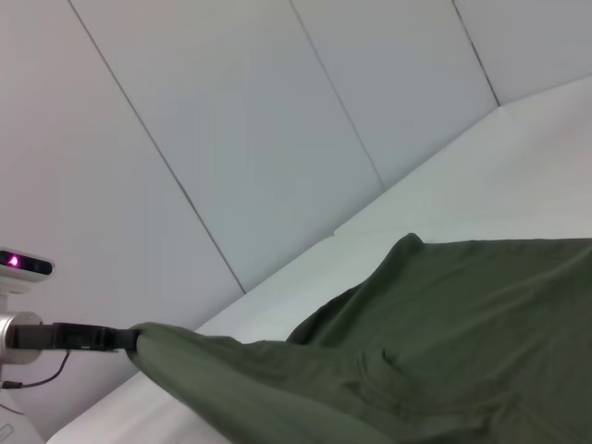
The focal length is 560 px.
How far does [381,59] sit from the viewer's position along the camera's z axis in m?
1.21

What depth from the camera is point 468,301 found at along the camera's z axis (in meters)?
0.54

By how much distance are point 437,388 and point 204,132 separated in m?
0.71

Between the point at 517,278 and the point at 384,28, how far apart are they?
828 mm

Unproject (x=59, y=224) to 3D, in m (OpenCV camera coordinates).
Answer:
(-0.386, -0.002, 0.902)

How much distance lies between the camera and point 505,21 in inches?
48.34

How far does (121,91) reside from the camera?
3.129 ft

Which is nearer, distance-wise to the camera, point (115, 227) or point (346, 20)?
point (115, 227)

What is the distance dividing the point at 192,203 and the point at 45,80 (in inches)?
11.95

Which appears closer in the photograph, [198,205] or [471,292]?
[471,292]

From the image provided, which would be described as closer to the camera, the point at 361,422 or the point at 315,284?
the point at 361,422

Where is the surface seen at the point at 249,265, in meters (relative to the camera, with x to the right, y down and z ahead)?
(-0.099, 0.077, 1.055)

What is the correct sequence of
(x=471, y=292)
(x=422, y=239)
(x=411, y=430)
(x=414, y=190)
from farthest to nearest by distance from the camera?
(x=414, y=190) → (x=422, y=239) → (x=471, y=292) → (x=411, y=430)

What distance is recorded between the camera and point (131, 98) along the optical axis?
0.96m

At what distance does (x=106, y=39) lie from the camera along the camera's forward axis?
944 mm

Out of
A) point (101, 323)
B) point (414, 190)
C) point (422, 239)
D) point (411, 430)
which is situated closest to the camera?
point (411, 430)

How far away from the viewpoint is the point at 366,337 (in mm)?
576

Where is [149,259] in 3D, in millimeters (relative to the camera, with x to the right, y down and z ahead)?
(-262, 59, 967)

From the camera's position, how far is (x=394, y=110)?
122.5 centimetres

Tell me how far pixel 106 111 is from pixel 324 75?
0.44 metres

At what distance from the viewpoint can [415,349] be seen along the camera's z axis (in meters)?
0.51

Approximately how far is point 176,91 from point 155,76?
42 millimetres

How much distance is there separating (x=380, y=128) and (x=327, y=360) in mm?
743
